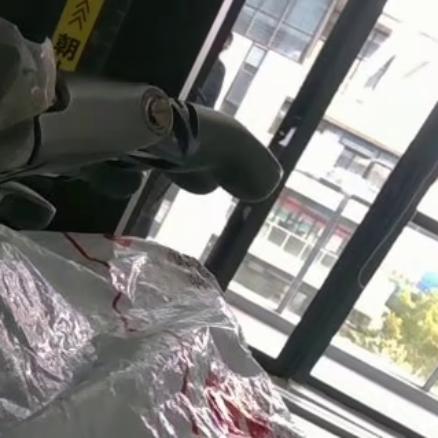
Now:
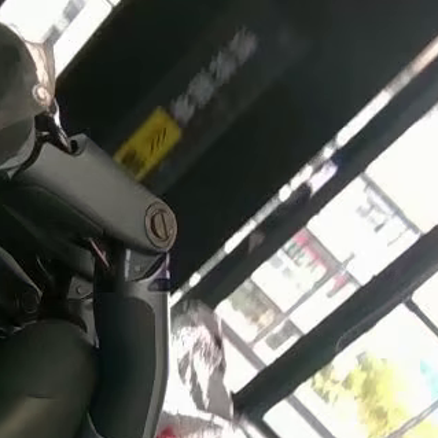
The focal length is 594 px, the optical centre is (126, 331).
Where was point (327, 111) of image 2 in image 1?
out of view
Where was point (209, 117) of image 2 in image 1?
out of view
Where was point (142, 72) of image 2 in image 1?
out of view
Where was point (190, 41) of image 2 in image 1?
out of view
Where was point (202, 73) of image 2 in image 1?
out of view
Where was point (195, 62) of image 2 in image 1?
out of view
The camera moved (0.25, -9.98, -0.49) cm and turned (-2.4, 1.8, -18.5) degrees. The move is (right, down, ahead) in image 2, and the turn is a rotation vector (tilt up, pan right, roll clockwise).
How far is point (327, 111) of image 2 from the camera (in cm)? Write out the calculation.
In image 1: out of view, so can't triangulate
Depth by eye: about 33.4 cm
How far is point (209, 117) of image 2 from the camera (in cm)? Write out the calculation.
In image 1: out of view, so can't triangulate
Depth by eye: about 35.2 cm
